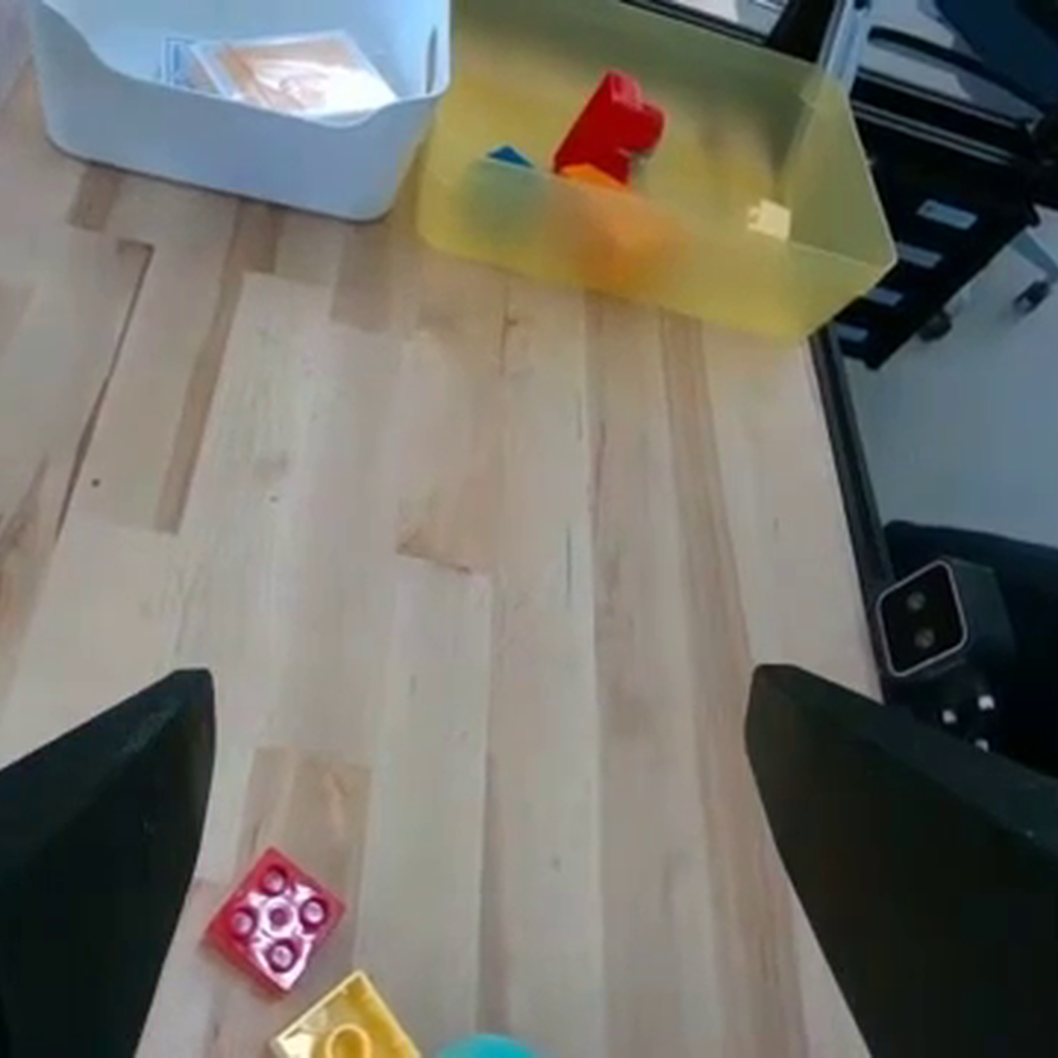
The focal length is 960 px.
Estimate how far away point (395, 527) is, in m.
0.406
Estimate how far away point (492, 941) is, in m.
0.328
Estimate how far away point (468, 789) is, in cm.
35.4
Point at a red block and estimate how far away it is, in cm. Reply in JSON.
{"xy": [274, 921], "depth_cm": 29.6}
